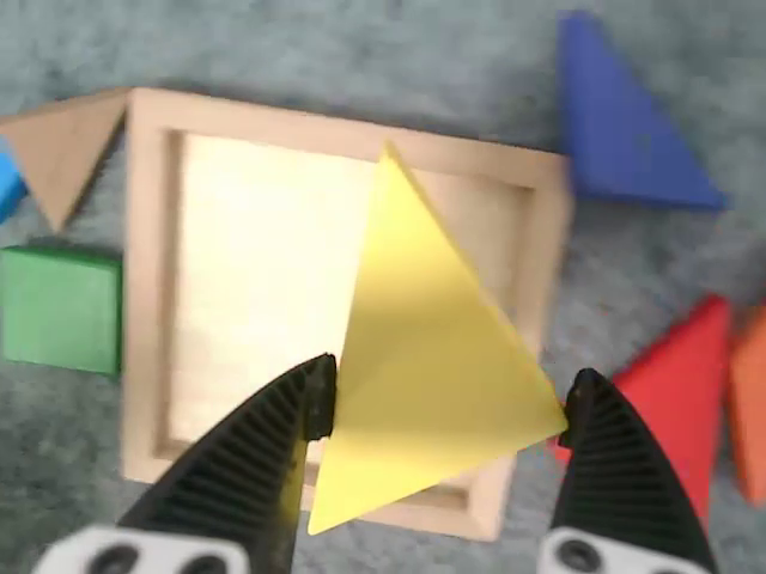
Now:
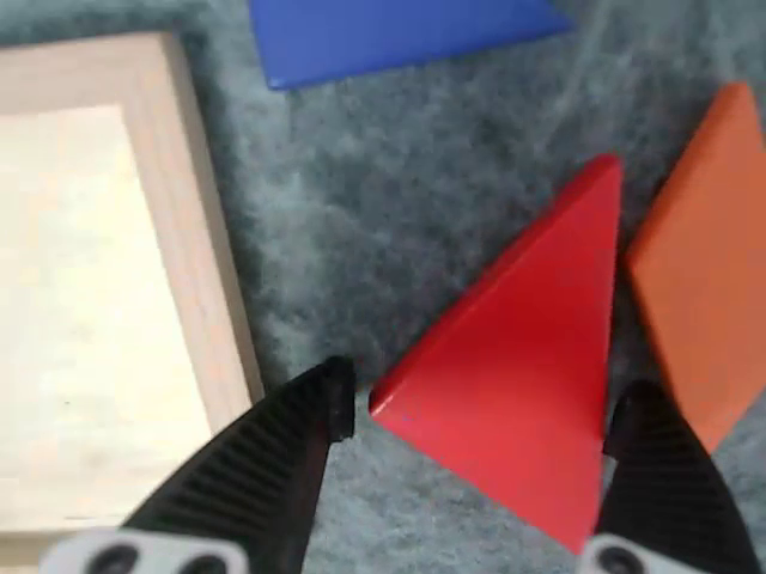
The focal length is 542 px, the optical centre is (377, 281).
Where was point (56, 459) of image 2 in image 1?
hidden
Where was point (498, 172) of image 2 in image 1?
[657, 281]
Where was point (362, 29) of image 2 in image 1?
[625, 185]
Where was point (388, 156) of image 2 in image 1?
[593, 254]
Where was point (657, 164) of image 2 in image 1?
[751, 298]
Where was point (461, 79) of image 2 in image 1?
[653, 221]
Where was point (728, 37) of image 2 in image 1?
out of view
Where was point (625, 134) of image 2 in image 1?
[737, 276]
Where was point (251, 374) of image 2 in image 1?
hidden
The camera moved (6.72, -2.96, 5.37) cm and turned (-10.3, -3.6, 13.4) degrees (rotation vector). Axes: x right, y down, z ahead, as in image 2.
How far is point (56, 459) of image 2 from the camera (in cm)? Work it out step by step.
In image 1: hidden, so can't triangulate
Depth by eye ≈ 13.8 cm
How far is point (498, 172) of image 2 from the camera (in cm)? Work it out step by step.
In image 1: (657, 281)
Lens distortion: small
With the camera's turn undone = (657, 281) rotated by (10.3, 3.6, -13.4) degrees = (690, 108)
Disparity in x = 690 - 498 = 192 px
Pixels from centre = 690 - 377 = 313 px
Depth = (focal length · move right - pixels from centre · move ahead) / disparity = (542 · 6.72 - 313 · 5.37) / 192 = (3642.24 - 1680.81) / 192 = 1961.43 / 192 = 10.2 cm
